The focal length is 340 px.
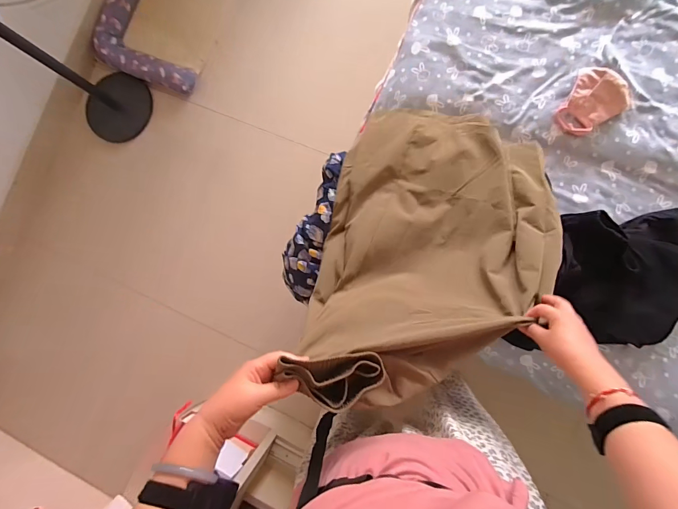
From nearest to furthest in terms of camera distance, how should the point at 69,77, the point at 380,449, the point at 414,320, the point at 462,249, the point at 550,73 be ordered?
the point at 380,449 < the point at 414,320 < the point at 462,249 < the point at 550,73 < the point at 69,77

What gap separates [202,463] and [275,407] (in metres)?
0.800

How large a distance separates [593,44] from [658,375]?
0.731 metres

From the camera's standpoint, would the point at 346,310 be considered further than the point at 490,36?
No

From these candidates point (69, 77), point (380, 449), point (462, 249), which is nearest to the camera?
point (380, 449)

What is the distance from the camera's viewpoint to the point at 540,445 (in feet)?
3.930

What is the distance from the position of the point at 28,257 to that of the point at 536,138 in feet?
5.997

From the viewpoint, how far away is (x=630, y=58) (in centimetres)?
75.2

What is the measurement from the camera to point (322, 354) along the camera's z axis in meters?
0.526

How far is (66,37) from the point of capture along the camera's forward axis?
122.1cm

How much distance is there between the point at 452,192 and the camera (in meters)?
0.729

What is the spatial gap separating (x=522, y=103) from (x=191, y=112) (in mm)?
1179

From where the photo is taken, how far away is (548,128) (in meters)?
0.757

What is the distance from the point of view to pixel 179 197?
1533 millimetres

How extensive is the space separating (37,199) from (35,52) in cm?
53.7

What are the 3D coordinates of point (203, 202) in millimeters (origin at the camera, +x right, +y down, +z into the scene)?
(-608, -232, 1546)

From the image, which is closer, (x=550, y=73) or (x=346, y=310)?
(x=346, y=310)

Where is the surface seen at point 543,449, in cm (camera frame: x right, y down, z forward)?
(70.8, 67.5, 119.3)

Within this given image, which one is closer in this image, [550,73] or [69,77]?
[550,73]

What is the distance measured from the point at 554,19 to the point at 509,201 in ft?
1.514

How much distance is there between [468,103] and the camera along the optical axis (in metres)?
0.784

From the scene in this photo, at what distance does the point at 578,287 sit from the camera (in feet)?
2.225

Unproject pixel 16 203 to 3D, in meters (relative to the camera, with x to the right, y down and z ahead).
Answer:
(-1.201, -0.188, 1.282)
